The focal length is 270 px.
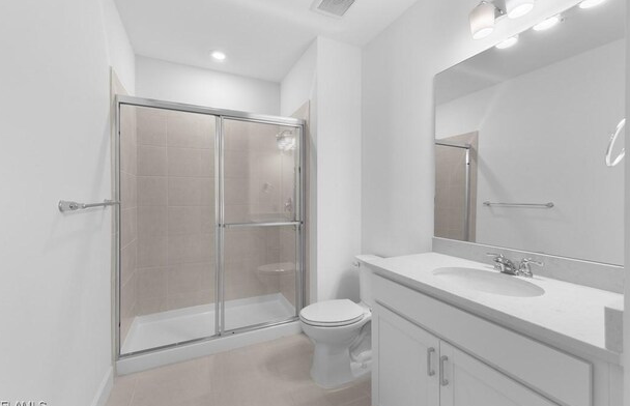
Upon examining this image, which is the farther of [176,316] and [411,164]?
[176,316]

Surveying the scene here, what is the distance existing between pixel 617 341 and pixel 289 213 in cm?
213

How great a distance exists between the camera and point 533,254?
1268 mm

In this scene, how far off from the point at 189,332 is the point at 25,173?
1.84 m

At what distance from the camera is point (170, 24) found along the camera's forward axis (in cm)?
206

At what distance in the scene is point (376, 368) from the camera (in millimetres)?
1438

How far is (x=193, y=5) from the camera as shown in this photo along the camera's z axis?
1877mm

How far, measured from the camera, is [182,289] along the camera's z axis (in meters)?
2.54

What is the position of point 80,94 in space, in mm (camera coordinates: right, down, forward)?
(-1123, -517, 1256)

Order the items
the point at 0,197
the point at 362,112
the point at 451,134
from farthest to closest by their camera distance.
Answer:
1. the point at 362,112
2. the point at 451,134
3. the point at 0,197

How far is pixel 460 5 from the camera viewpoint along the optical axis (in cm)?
158

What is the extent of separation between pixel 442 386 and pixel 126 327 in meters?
2.20

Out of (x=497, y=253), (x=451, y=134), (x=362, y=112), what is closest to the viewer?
(x=497, y=253)

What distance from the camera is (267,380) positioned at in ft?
5.78

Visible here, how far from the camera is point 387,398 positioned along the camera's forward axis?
1.36 meters

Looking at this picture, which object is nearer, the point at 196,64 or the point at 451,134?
the point at 451,134

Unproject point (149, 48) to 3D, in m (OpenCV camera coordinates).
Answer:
(-1.50, -1.40, 2.40)

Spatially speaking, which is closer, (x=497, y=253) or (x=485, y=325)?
(x=485, y=325)

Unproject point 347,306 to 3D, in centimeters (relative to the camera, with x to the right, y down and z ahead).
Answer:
(23, 74, 193)

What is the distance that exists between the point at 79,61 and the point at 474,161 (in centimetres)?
208

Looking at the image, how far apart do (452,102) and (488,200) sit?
626 millimetres

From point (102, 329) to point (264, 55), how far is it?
98.7 inches

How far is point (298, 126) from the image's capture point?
2.51 metres
